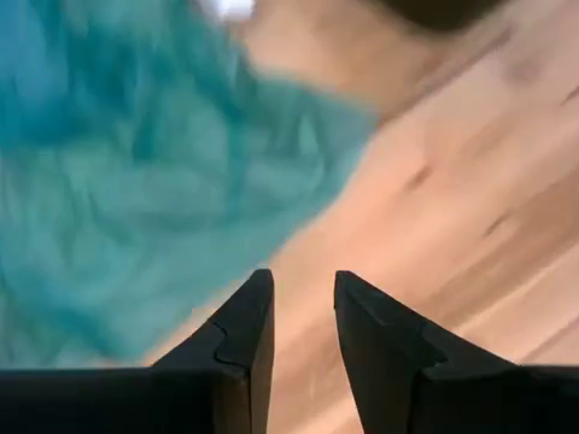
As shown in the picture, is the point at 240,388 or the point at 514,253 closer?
the point at 240,388

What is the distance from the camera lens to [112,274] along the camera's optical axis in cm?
29.0

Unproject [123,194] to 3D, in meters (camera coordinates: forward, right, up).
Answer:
(0.309, -0.134, 0.018)

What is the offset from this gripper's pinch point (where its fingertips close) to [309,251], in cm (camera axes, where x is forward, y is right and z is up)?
(20.9, 1.1, -0.8)

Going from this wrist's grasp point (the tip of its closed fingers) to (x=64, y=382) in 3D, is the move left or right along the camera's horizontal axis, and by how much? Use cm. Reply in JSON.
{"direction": "left", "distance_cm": 2.5}

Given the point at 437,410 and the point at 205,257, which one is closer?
the point at 437,410

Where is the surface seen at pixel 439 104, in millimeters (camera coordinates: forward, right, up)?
(330, 124, 94)

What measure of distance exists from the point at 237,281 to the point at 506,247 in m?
0.224

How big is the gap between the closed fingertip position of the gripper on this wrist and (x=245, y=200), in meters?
0.213

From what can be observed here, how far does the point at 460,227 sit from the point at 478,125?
8.6 cm

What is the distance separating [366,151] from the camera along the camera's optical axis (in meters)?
0.325

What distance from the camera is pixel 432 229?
0.327m

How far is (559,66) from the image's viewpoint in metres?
0.338

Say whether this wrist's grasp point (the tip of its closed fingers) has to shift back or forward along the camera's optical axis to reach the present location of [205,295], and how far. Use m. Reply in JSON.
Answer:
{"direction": "forward", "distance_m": 0.182}

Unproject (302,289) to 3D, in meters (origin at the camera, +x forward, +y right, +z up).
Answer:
(0.318, 0.010, -0.059)

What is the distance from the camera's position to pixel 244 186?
1.035ft

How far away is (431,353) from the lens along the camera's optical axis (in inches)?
2.46

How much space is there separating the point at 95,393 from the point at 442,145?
337 millimetres

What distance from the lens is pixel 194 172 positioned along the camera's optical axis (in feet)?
1.031

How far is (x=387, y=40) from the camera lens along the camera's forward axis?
0.329 meters

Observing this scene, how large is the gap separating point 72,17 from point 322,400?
37.2 centimetres

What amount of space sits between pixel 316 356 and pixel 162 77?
0.849 ft

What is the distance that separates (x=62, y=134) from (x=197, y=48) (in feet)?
0.425

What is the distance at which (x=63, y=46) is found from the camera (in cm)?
30.8

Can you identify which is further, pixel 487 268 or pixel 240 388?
pixel 487 268
